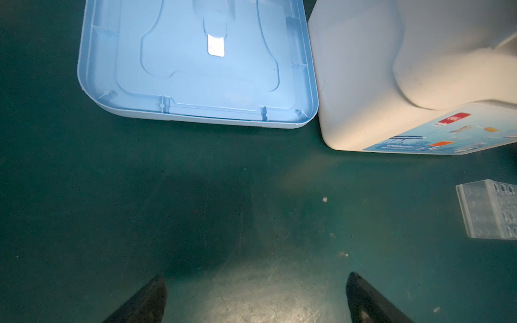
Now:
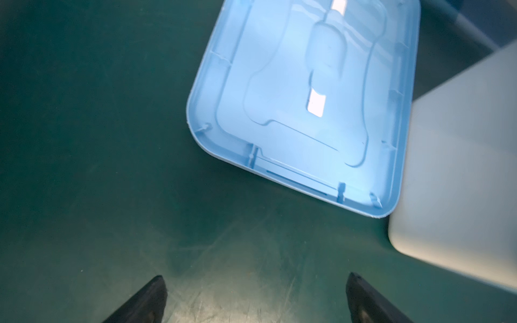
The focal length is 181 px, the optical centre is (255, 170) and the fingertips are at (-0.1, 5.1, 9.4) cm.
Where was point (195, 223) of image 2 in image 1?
[126, 182]
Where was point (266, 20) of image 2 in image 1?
out of view
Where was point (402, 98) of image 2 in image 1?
[299, 21]
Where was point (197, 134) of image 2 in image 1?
[101, 101]
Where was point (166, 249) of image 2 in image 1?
[102, 213]
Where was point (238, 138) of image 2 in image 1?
[146, 95]
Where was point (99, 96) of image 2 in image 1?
out of view
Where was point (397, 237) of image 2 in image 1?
[329, 136]
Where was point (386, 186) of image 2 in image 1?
[308, 99]
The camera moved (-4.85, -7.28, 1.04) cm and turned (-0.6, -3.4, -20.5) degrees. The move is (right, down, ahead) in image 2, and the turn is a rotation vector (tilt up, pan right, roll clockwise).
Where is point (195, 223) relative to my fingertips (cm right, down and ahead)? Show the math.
Same point in image 1: (126, 182)
Lens distortion: small
Without the rotation = (126, 182) rotated by (0.6, 3.4, 20.5) degrees = (145, 137)
Shift in y = 137 - 223 = -86 px
Pixels from centre = 137 - 170 = -33 px
Depth = (focal length * move down - pixels from centre * move ahead) / shift = (181 * (-7.28) - (-33) * 1.04) / (-86) = (-1317.68 - (-34.32)) / (-86) = -1283.36 / (-86) = 14.9 cm
Right of the camera: about -5.0 cm
Down from the camera: about 4.1 cm
From the fingertips = (right, down, depth) - fingertips = (-5.0, 4.1, 14.9) - (-0.1, 5.1, 9.4) = (-4.9, -1.0, 5.5) cm
Between the fingers? no
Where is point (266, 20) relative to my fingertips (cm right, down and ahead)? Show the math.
Same point in image 1: out of view, so can't triangulate
Depth by eye: about 19.4 cm
Right of the camera: about 1.2 cm
Down from the camera: about -15.1 cm
From the fingertips = (right, down, depth) - fingertips = (1.2, -15.1, 19.4) - (-0.1, 5.1, 9.4) = (1.3, -20.2, 10.0) cm
Between the fingers? no
